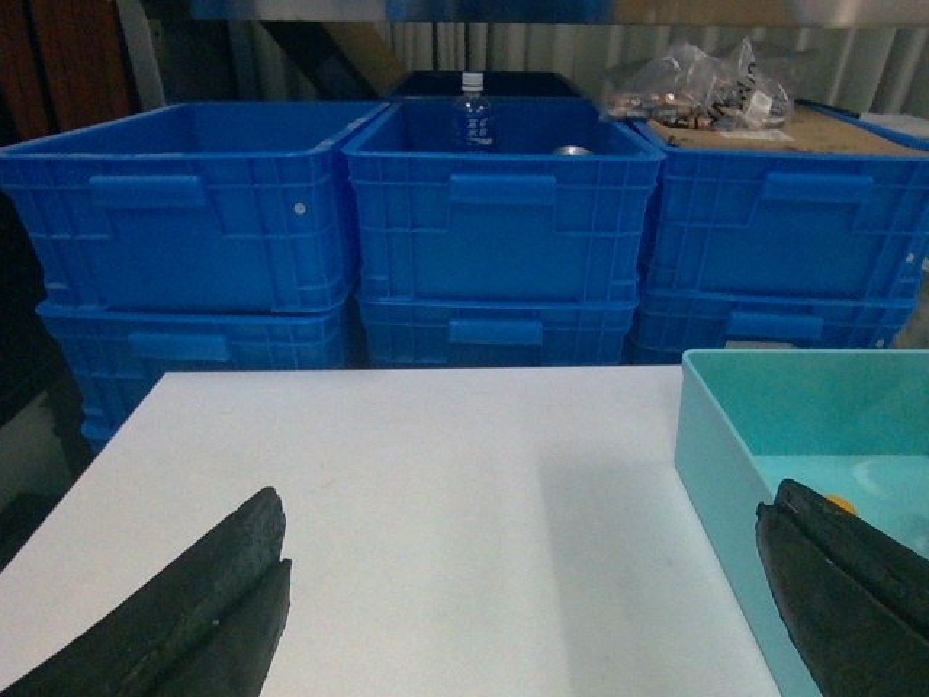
How much more forward travel do the fingers need to be level with the box at (726, 436)? Measure in millimeters.

215

Should the hand be moved left or right to match up with the box at (726, 436)?

right

